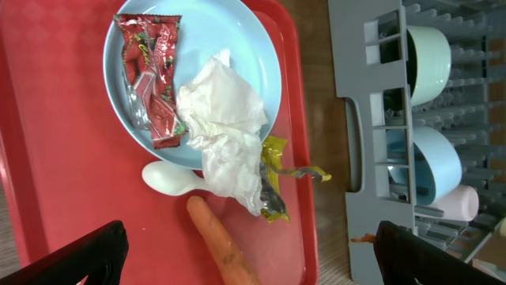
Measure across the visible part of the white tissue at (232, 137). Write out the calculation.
True size ≈ 13.3 cm
Edge pixels: (201, 70), (259, 196)
Size in pixels = √((259 − 201)² + (196 − 70)²) = 139 px
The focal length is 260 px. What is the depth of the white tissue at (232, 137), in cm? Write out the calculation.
Distance = focal length × true size ÷ size in pixels = 260 × 13.3 ÷ 139 = 24.9 cm
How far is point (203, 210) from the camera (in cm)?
26.1
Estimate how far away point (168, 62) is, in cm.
24.1
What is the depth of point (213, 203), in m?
0.28
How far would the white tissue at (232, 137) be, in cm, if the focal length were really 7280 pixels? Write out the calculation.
Distance = focal length × true size ÷ size in pixels = 7280 × 13.3 ÷ 139 = 696.6 cm
